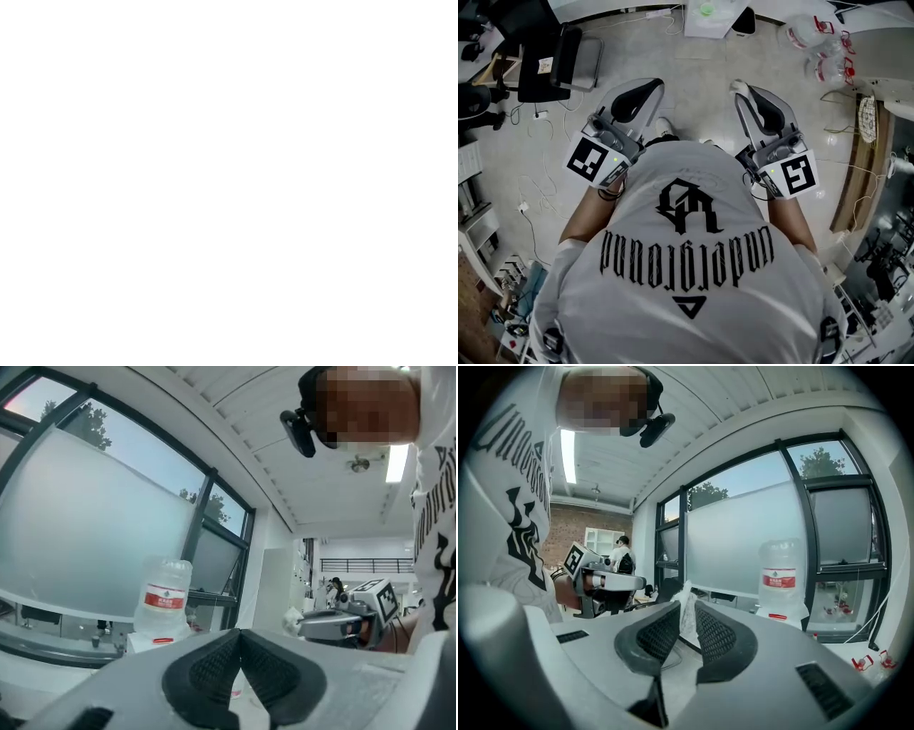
- How far is the spot at (321, 521) from where the picture was taken?
- 2.50 meters
- How far is the spot at (360, 521) from where the picture was taken?
- 1.99 meters
- How far is the spot at (322, 647) from where the picture was taken?
- 0.05 meters
- How far is the spot at (236, 489) from where the picture was taken?
- 1.95 meters
- How far is the spot at (144, 516) from where the picture was taken?
- 1.09 meters
- How far is the spot at (346, 604) from where the picture was taken?
- 0.18 meters
- I'd like the distance from the camera to the spot at (338, 464).
- 1.31 meters
- Distance of the spot at (144, 516) relative to the spot at (360, 521)?
- 3.47 meters
